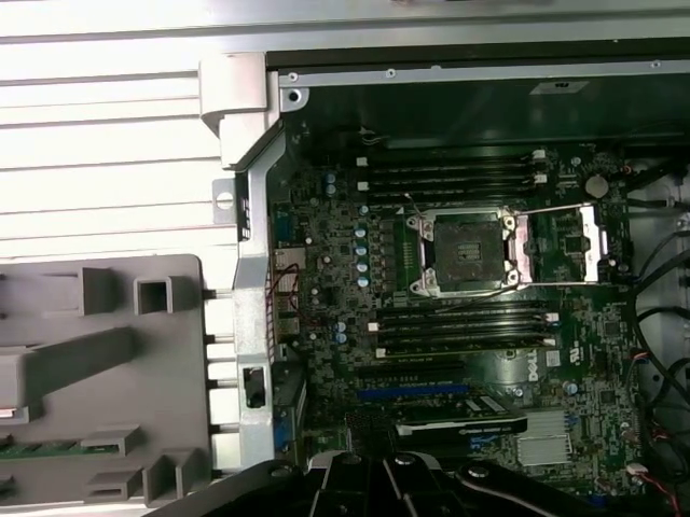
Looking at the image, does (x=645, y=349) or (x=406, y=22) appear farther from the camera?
(x=406, y=22)

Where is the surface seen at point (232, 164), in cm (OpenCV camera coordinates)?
(-5.6, -5.0, 21.8)

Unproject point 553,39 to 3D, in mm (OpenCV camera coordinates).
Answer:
(193, -205, 388)

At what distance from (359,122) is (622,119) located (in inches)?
7.74

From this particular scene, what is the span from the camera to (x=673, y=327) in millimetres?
380

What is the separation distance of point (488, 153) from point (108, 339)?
349mm

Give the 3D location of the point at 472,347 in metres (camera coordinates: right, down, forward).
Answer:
(0.109, 0.071, 0.360)

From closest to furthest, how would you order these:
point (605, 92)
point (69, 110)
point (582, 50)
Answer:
point (582, 50) → point (605, 92) → point (69, 110)

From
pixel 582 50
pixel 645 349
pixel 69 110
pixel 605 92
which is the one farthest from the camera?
pixel 69 110

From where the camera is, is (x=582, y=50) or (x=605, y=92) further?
(x=605, y=92)

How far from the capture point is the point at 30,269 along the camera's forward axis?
371 mm

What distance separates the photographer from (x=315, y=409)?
355 millimetres

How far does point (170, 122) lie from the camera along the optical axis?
15.09 inches

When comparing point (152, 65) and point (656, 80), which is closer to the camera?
point (656, 80)

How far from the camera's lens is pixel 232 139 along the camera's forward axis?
216mm

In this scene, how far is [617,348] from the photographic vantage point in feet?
1.197

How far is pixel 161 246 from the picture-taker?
1.246 ft

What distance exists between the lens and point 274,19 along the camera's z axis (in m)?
0.387

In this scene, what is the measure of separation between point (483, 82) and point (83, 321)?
1.197ft

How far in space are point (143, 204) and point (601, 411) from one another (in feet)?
1.439

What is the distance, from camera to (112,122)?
15.06 inches

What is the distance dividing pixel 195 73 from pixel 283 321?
0.238 meters

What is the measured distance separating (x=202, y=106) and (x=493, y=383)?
0.307 metres
